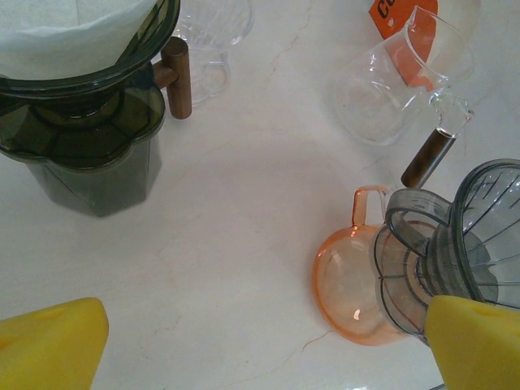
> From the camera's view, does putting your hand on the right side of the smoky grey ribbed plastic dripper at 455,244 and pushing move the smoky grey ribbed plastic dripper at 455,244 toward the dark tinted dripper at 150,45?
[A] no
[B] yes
[B]
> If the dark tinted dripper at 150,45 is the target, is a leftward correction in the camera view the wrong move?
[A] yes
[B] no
[B]
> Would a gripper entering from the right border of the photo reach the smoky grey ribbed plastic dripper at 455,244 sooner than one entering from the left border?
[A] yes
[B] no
[A]
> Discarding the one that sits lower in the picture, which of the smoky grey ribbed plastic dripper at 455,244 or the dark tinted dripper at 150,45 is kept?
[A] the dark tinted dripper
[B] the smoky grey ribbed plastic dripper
[A]
